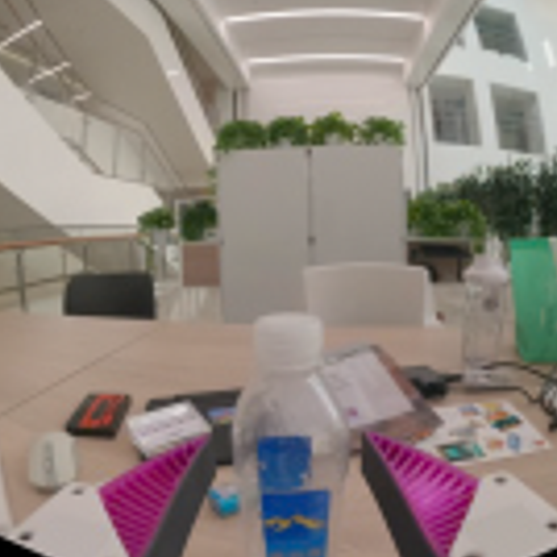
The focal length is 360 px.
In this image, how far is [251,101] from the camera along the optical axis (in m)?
8.007

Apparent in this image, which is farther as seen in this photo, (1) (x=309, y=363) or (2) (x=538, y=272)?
(2) (x=538, y=272)

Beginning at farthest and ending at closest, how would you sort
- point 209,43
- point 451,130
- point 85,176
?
point 451,130
point 209,43
point 85,176

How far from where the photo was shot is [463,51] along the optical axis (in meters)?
5.901

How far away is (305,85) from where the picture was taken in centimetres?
781.3

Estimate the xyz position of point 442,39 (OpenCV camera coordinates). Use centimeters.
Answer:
(313.3, -476.4, 539.4)

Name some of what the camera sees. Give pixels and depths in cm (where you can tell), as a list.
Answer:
- clear plastic water bottle (288, 480)
- dark brown wallet (101, 413): 42.9 cm
- white counter (305, 230): 296.0 cm
- dark chair (110, 297): 142.1 cm

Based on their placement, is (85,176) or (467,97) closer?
(85,176)

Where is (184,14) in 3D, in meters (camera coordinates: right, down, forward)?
(-1.693, -4.679, 4.952)

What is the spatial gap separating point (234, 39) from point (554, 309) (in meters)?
8.200

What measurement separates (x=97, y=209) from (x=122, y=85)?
2648mm

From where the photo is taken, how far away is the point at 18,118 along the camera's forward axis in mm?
2535

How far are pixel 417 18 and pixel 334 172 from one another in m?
5.532

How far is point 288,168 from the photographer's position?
2.925 m

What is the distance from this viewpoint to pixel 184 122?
6.022 m

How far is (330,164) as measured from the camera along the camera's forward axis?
2.890m

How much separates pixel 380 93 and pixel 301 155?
6.253 metres

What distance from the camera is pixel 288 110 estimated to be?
7.914 meters
